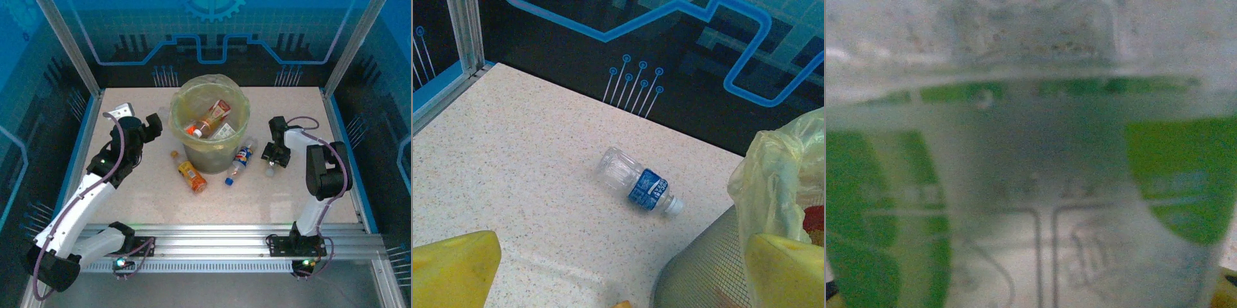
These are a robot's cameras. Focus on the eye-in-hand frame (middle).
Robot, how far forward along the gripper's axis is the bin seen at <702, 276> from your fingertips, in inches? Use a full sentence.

The approach-axis offset between the TCP and the bin seen at <702, 276> is 4.0 in.

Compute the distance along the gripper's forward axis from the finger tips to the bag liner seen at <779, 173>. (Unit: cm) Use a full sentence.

Depth-wise, along the approach, the bag liner seen at <779, 173> lies in front of the fingers by 7.3 cm.

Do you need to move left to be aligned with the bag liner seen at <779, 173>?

No.

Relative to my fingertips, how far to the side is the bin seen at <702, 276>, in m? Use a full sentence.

Laterally, the bin seen at <702, 276> lies away from the gripper tips by 0.082 m to the right.

